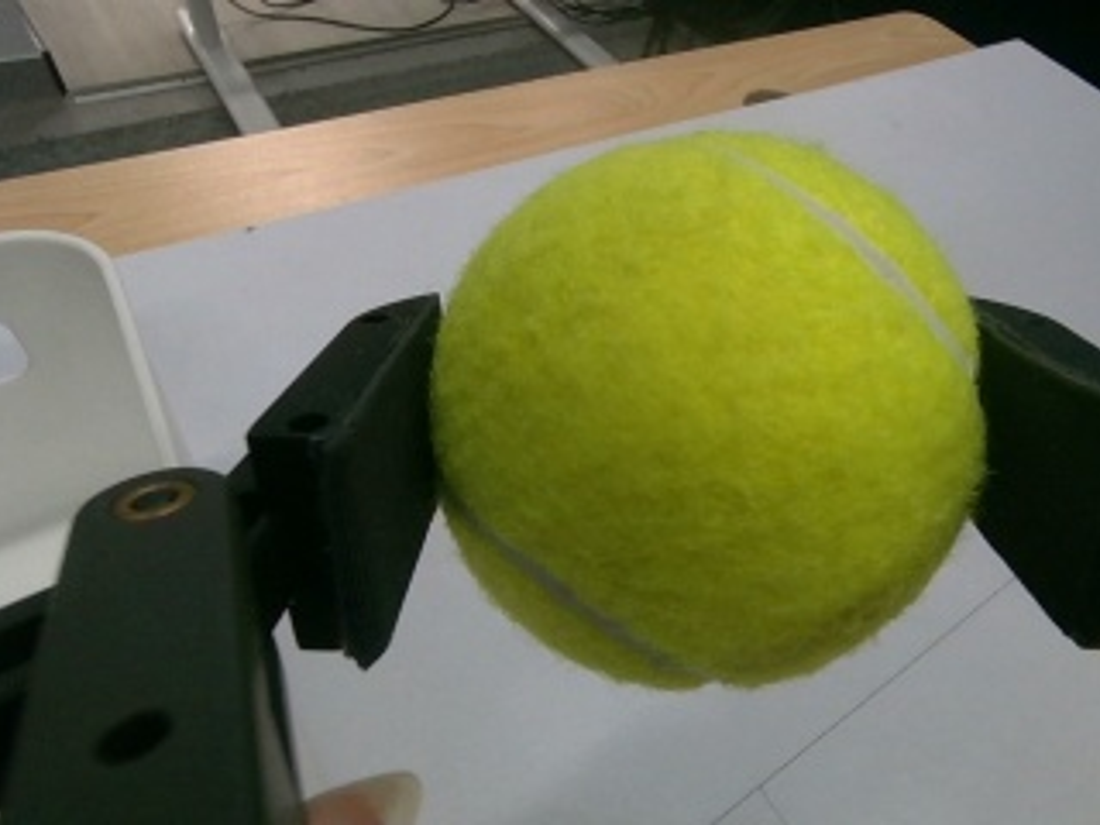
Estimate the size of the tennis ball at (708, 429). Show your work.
Real size ≈ 6.6 cm
Edges: (708, 132), (708, 682)
Apparent size = 682 - 132 = 550 px
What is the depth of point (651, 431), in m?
0.08
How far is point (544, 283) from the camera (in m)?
0.08
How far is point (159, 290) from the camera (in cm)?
30.2
